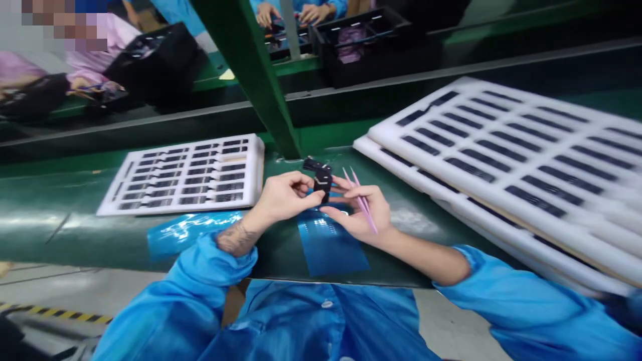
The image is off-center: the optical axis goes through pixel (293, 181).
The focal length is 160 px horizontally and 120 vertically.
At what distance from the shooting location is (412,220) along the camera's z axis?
0.310 meters

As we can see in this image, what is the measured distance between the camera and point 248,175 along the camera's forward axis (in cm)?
36.5

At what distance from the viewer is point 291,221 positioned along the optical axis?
0.356 metres

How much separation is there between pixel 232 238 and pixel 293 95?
62.2 centimetres

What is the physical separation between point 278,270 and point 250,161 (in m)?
0.323

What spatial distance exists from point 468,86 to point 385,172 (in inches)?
10.67

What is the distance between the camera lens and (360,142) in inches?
13.70

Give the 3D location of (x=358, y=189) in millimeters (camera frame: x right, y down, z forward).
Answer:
(90, 15, 220)

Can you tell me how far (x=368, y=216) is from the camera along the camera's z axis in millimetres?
221

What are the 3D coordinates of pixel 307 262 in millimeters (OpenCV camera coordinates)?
(26, 208, 307)

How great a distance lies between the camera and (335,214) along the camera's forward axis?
0.236 m

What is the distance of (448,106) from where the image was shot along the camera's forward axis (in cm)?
30.8

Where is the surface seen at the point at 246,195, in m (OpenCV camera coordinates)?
(-0.102, 0.040, 0.341)

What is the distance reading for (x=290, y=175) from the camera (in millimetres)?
250

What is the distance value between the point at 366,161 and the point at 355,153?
39mm

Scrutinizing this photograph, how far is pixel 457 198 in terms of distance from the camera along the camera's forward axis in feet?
0.875
